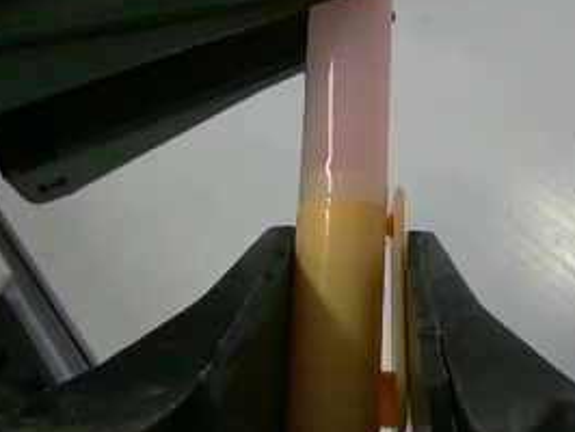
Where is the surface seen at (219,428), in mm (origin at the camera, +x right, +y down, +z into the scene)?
(-6, 21, 86)

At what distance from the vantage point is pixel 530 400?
0.08 meters

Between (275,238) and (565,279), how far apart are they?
25.6cm

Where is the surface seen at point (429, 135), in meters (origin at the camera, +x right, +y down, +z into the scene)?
(0.073, -0.042, 0.431)

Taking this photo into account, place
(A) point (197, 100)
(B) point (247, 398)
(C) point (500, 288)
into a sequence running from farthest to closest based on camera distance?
(C) point (500, 288), (A) point (197, 100), (B) point (247, 398)

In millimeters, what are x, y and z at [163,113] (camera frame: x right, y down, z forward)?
(-22, -19, 158)

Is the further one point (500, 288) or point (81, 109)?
point (500, 288)

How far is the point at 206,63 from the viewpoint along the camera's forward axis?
0.514ft

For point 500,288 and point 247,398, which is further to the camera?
point 500,288

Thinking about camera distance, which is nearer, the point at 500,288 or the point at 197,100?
the point at 197,100

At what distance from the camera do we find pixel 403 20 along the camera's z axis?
0.47m

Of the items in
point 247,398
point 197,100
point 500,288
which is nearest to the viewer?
point 247,398

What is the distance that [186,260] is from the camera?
1.650 ft

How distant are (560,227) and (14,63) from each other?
0.30 meters

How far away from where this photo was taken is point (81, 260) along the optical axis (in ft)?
1.83

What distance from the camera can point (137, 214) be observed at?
541 millimetres

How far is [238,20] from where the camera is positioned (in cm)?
13.0

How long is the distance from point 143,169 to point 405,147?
19.0cm

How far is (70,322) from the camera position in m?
0.54

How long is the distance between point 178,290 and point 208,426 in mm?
422

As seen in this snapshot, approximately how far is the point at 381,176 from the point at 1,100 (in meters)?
0.06

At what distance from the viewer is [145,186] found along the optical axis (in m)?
0.54

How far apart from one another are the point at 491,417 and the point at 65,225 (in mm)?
533
